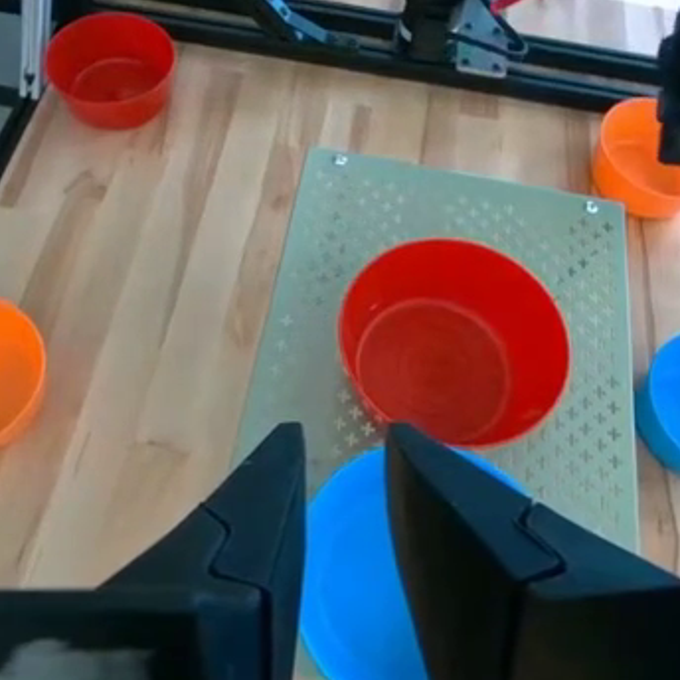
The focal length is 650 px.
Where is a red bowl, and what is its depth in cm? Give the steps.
Location: (109, 54)
Edges: (46, 70), (172, 70)
Apparent size = 172 - 46 = 126 px
Actual size ~ 11.6 cm
Depth = focal length * actual size / apparent size = 650 * 11.6 / 126 = 59.8 cm
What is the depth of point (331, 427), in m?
0.492
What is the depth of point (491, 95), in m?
0.659
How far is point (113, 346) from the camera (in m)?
0.513
